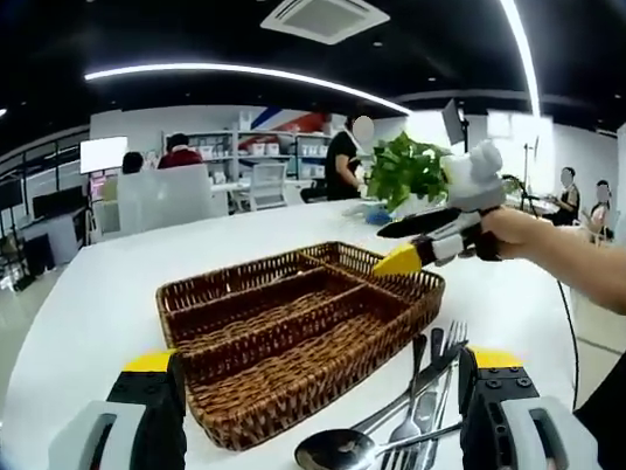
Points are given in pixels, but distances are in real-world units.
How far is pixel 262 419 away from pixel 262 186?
2.43 m

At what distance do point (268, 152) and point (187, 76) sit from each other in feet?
6.14

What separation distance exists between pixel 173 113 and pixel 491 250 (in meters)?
4.50

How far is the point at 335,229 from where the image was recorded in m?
0.78

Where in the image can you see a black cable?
(574, 338)

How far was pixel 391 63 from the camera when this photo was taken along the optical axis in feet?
9.17

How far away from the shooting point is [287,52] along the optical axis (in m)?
2.52

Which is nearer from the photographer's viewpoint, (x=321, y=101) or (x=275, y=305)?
(x=275, y=305)

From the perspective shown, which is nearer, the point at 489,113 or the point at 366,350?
the point at 366,350

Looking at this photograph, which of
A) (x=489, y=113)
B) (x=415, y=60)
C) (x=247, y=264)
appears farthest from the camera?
(x=489, y=113)

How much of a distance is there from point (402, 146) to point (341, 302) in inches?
23.08

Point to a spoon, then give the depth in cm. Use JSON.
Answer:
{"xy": [331, 451], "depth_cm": 12.2}

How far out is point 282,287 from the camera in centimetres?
33.5

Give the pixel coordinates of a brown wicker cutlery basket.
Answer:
[222,410]

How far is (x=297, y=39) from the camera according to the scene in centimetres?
222.8

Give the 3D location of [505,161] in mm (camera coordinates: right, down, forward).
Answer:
(3433, -1364, 3312)

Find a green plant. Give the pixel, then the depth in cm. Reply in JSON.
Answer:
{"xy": [412, 171], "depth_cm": 65.5}

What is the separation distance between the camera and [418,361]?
227mm

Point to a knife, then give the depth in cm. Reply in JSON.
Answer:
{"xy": [425, 407], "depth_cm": 16.9}

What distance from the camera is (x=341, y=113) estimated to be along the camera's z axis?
15.380ft

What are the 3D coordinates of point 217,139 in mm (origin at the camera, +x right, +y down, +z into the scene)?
(-1545, -1571, 3631)

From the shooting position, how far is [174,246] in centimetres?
64.7
